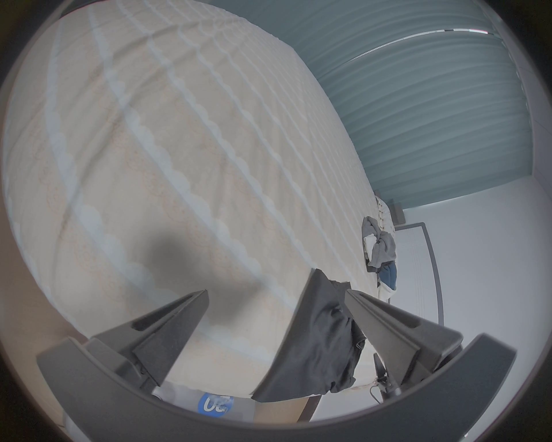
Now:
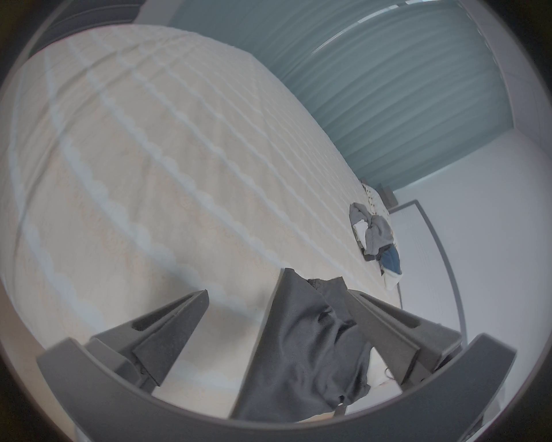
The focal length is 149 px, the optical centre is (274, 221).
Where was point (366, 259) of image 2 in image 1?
[368, 270]
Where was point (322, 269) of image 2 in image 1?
[337, 273]
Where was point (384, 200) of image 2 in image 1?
[393, 216]
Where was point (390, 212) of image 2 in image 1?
[396, 229]
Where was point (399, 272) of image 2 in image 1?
[394, 288]
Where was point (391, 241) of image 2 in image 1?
[393, 258]
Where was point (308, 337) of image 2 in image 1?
[325, 326]
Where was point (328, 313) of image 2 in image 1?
[339, 310]
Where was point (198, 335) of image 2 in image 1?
[256, 317]
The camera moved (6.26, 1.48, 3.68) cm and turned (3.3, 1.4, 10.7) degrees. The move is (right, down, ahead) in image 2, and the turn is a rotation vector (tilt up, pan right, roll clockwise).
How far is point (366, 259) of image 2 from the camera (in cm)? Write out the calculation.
Same point in image 1: (368, 270)
Lens distortion: too large to triangulate
Depth ≈ 49.0 cm
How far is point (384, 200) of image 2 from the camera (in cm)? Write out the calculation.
Same point in image 1: (393, 216)
Lens distortion: too large to triangulate
Depth ≈ 143.5 cm
